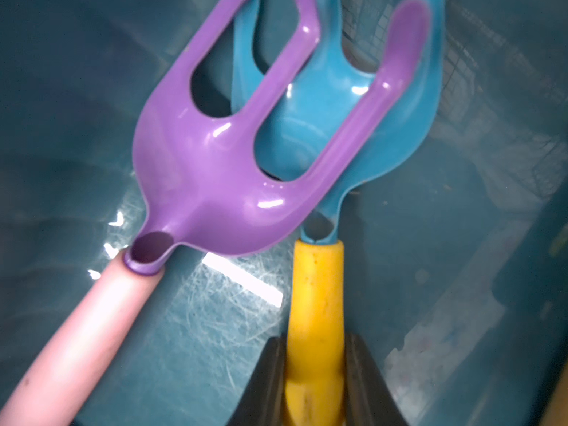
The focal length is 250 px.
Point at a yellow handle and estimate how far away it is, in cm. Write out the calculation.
Pixel: (315, 370)
Edges: (287, 336), (344, 337)
Span in pixels = sqrt((344 - 287)^2 + (337 - 336)^2) = 57 px
True span: about 1.8 cm
Distance from the camera = focal length * true span / span in pixels = 250 * 1.8 / 57 = 7.9 cm
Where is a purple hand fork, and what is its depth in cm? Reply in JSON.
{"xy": [217, 208], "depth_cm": 8.3}
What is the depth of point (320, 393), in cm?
7.2
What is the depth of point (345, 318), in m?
0.097
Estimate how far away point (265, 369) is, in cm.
7.4
